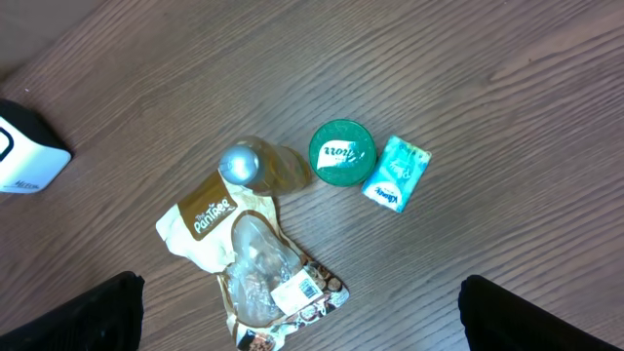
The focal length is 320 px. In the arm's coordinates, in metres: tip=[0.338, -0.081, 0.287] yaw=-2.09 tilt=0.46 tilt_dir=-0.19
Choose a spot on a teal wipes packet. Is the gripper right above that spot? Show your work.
Teal wipes packet: pixel (388, 186)
Where the gripper would land: (348, 204)
Offset right in the image ≈ 0.046 m
Offset up in the image ≈ 0.023 m
Image right, in the arm's axes = (cos(yaw), sin(yaw)) = (cos(-2.09), sin(-2.09)) = (-0.496, -0.868)
Image up, in the arm's axes = (-sin(yaw), cos(yaw)) = (0.868, -0.496)
Move = offset right × image right + offset up × image up = 0.046 × (-0.496, -0.868) + 0.023 × (0.868, -0.496) = (-0.003, -0.051) m
Goal = tip + move = (0.338, -0.081) + (-0.003, -0.051) = (0.335, -0.132) m
Distance to move = √((-0.003)² + (-0.051)²) = 0.051 m
Lined up (within 0.02 m)? 0.051 ≥ 0.02, so no
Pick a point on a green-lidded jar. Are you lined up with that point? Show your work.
Green-lidded jar: pixel (343, 151)
Where the gripper would land: (348, 204)
Offset right in the image ≈ -0.001 m
Offset up in the image ≈ 0.057 m
Image right, in the arm's axes = (cos(yaw), sin(yaw)) = (cos(-2.09), sin(-2.09)) = (-0.496, -0.868)
Image up, in the arm's axes = (-sin(yaw), cos(yaw)) = (0.868, -0.496)
Move = offset right × image right + offset up × image up = -0.001 × (-0.496, -0.868) + 0.057 × (0.868, -0.496) = (0.050, -0.027) m
Goal = tip + move = (0.338, -0.081) + (0.050, -0.027) = (0.388, -0.108) m
Distance to move = √(0.050² + (-0.027)²) = 0.057 m
Lined up (within 0.02 m)? 0.057 ≥ 0.02, so no
